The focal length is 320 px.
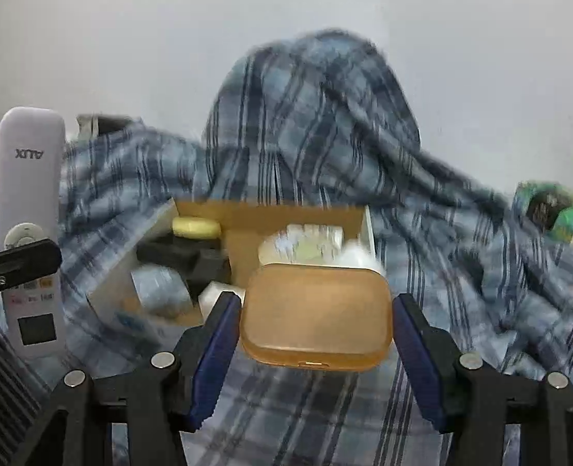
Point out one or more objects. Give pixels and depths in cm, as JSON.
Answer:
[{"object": "cardboard box", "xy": [273, 215], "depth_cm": 36.0}, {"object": "green packet", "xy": [557, 208], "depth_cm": 29.1}, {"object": "flat amber plastic case", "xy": [317, 316], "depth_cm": 11.8}, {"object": "blue plaid cloth", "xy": [469, 234], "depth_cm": 28.8}]

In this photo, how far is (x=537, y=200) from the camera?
0.325 meters

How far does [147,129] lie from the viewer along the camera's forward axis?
47.3cm

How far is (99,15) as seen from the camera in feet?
1.606

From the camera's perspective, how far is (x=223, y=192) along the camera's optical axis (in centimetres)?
41.3

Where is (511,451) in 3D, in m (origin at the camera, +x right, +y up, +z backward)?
(0.139, -0.144, -0.128)

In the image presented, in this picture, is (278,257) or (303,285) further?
(278,257)

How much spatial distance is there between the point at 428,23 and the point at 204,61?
0.375 metres

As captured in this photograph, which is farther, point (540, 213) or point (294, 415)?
point (540, 213)

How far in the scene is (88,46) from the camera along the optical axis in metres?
0.538

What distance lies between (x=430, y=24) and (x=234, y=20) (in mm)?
309

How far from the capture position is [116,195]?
1.382 ft

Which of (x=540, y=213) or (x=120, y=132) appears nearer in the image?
(x=540, y=213)

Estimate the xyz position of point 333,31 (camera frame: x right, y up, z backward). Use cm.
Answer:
(5.1, 23.9, -32.1)

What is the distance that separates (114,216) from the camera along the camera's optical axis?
0.398 meters

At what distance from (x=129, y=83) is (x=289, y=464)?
2.259ft

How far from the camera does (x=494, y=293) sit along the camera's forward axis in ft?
0.813

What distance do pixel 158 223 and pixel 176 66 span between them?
0.339 meters
